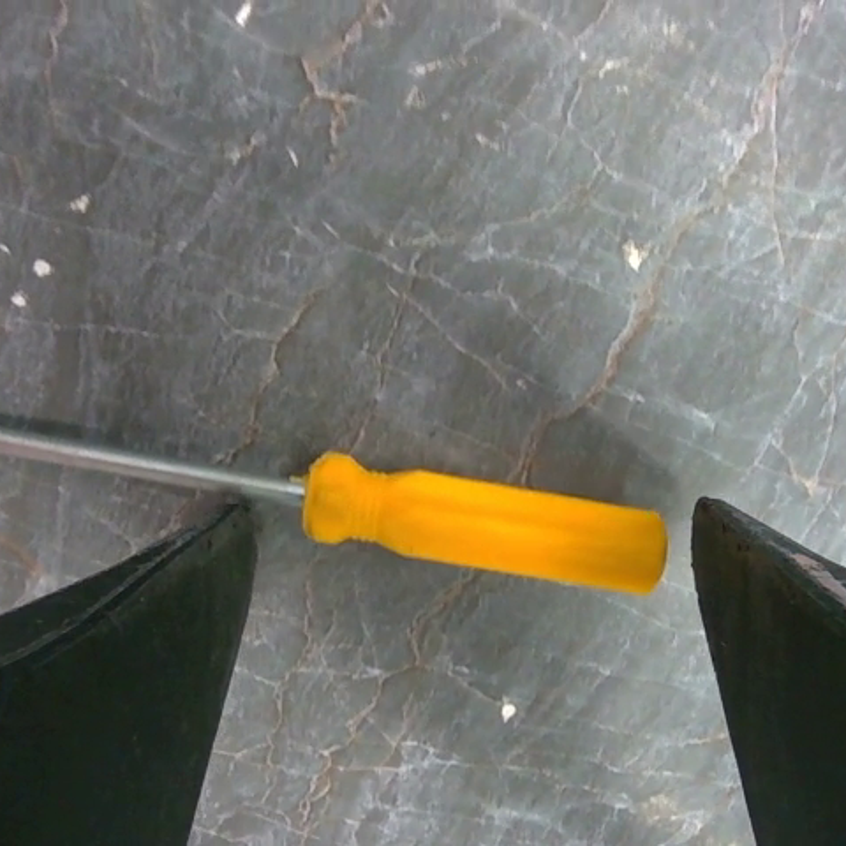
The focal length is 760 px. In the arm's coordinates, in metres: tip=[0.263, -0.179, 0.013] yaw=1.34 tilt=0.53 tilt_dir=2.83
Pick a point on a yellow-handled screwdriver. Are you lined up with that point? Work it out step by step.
Yellow-handled screwdriver: pixel (459, 520)
Spot straight below the gripper: (469, 520)
Gap right in the picture ≈ -0.002 m
Gap up in the picture ≈ 0.005 m
Picture right, in the arm's axes = (cos(yaw), sin(yaw)) = (cos(1.34), sin(1.34)) = (0.229, 0.973)
Picture up, in the arm's axes = (-sin(yaw), cos(yaw)) = (-0.973, 0.229)
Move = gap right * picture right + gap up * picture up = -0.002 * (0.229, 0.973) + 0.005 * (-0.973, 0.229) = (-0.005, -0.001) m
Target = tip + move = (0.263, -0.179) + (-0.005, -0.001) = (0.258, -0.180) m
Distance to move = sqrt((-0.005)^2 + (-0.001)^2) = 0.005 m
Lined up (within 0.02 m)? 0.005 < 0.02, so yes
